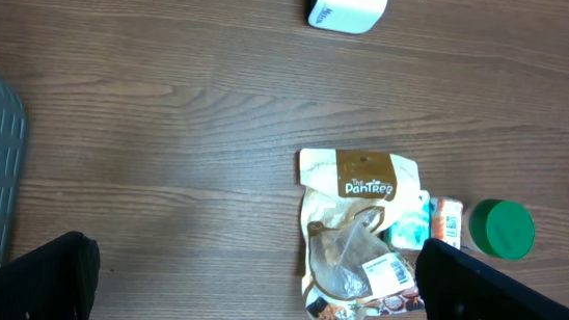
Can you tell me if the green lid is narrow enough for a gripper that opens to 60mm?
A) Yes
B) No
B
Which way must the green lid move to be centred horizontally in the photo, right or left?
A) right
B) left
B
